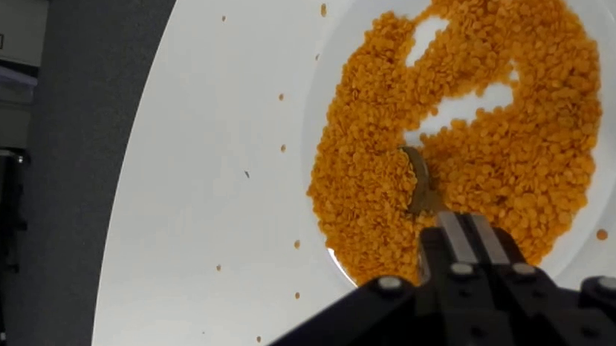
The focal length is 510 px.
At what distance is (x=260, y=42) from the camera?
1.297 feet

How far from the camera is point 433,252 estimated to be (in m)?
0.138

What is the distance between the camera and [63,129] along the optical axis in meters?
3.288

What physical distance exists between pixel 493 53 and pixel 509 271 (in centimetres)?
14.1

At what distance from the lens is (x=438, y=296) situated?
0.112 m

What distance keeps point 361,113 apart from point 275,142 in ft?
0.316

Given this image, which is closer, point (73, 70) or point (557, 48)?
point (557, 48)

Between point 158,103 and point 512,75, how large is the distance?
38.1cm

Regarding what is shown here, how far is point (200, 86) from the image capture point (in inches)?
18.09

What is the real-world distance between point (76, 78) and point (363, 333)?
340.4 centimetres

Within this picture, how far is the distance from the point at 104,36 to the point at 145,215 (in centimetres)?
264.5

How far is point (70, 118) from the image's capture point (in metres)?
3.205

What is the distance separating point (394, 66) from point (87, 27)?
3203mm

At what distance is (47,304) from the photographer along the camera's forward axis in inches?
127.82

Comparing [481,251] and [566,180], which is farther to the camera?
[566,180]

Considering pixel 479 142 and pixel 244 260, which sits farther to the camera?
pixel 244 260

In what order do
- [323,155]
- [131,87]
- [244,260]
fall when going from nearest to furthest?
[323,155], [244,260], [131,87]

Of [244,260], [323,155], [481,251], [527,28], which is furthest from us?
[244,260]

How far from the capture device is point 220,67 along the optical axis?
0.437 meters

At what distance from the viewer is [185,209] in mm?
463

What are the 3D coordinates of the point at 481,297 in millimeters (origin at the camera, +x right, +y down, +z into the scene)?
(39, 28, 109)

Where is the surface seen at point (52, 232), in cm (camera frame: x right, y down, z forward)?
(-155.3, 37.1, 330.5)

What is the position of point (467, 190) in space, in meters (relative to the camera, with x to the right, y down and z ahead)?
(0.074, 0.008, 0.227)
